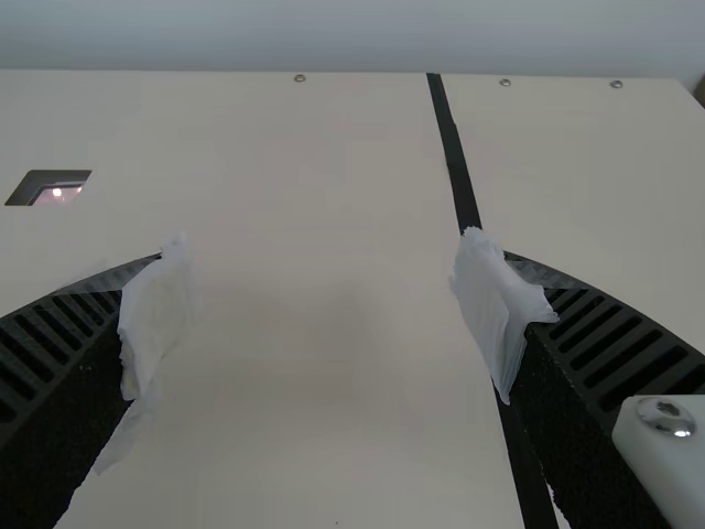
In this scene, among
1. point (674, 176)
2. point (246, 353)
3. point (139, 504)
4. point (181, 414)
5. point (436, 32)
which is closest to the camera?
point (139, 504)

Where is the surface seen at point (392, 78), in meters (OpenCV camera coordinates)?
(0.049, -0.232, 0.539)

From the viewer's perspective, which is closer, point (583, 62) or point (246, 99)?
point (246, 99)

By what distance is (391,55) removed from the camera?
0.573 metres

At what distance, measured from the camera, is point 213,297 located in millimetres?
334

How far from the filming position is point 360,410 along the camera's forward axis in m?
0.281

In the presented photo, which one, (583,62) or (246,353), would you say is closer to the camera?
(246,353)

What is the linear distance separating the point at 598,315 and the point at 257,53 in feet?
1.956

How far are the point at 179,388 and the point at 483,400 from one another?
20.3cm

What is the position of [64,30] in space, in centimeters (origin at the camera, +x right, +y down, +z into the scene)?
(-37.5, -30.3, 55.4)

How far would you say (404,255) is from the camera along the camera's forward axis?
0.362 m

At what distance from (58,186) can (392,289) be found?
33.3 cm

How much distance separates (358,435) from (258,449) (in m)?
0.063

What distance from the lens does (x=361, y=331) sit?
0.317 meters

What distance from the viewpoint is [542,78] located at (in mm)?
545

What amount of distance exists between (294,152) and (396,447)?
0.301 metres

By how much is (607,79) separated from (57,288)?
65.0cm

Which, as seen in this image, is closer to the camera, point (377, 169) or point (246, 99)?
point (377, 169)

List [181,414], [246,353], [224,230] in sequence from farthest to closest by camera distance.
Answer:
[224,230]
[246,353]
[181,414]

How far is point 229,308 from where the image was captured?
32.8cm

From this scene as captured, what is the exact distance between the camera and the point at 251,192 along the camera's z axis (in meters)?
0.406

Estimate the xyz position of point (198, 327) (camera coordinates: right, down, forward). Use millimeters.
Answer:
(-114, 47, 317)

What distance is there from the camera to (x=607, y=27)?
0.544 m
